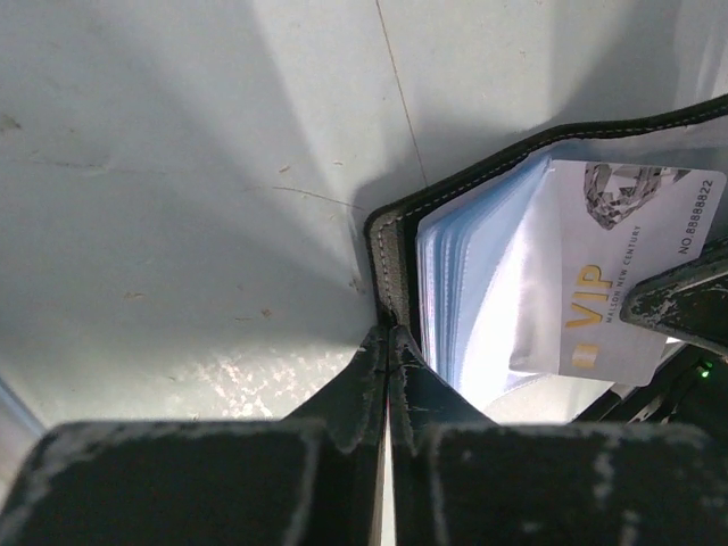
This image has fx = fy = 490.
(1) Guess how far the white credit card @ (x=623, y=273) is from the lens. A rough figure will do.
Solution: about 16 cm
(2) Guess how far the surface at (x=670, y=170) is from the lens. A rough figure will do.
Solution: about 14 cm
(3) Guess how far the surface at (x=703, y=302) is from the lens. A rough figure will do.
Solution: about 15 cm
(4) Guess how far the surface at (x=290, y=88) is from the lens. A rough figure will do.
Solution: about 10 cm
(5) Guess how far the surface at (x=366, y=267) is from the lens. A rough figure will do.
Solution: about 14 cm
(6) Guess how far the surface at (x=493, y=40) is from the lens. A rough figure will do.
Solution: about 12 cm
